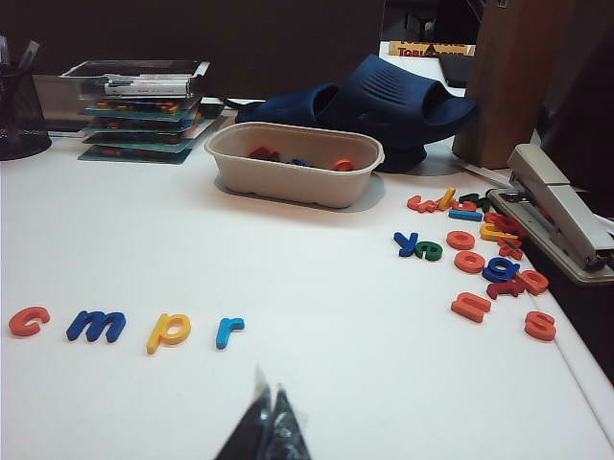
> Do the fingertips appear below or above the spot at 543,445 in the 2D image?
Above
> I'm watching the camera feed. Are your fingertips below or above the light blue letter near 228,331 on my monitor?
Below
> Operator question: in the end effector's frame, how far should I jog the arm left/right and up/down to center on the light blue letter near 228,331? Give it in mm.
Left by 51 mm / down by 132 mm
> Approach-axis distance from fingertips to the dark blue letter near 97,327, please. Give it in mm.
~153 mm
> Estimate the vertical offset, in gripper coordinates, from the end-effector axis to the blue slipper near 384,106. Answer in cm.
Down by 5.9 cm
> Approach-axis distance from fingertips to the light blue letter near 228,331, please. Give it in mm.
~152 mm
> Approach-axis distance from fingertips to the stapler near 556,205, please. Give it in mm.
~277 mm
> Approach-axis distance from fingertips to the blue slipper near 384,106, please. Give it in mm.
~433 mm
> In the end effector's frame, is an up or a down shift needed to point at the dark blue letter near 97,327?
Down
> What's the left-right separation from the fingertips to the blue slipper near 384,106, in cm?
Right by 8.1 cm
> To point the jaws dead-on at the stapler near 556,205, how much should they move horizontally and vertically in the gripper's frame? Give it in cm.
Right by 21.5 cm / down by 10.0 cm
